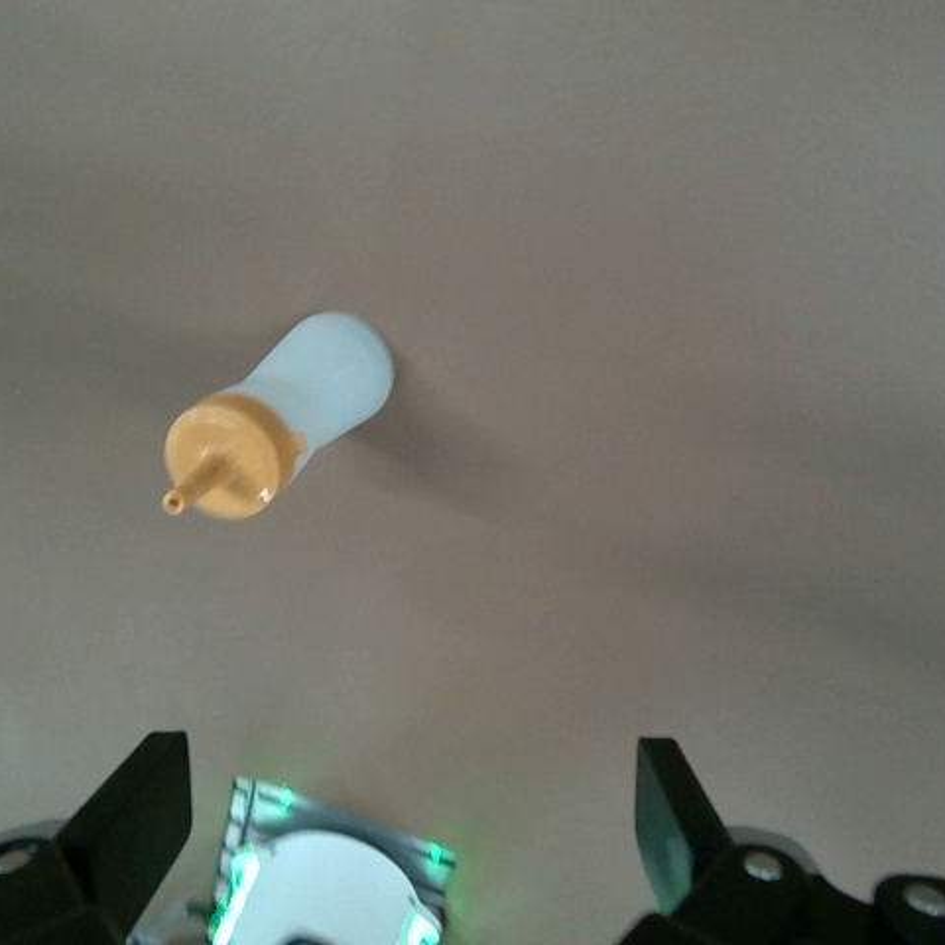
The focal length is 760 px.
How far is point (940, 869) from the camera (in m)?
0.54
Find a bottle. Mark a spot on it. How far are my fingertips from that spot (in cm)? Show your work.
Where the fingertips would meet: pixel (419, 753), depth ≈ 16.4 cm
Bottle: pixel (243, 441), depth ≈ 31.4 cm
Ahead = object depth − fingertip depth = 31.4 − 16.4 = 15.0 cm
Right of the fingertips ≈ -8.2 cm
Down from the fingertips ≈ -7.4 cm
Straight-line distance = √(ahead² + right² + down²) = √(15.0² + (-8.2)² + (-7.4)²) = 18.6 cm
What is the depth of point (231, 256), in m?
0.45
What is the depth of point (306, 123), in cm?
41.6
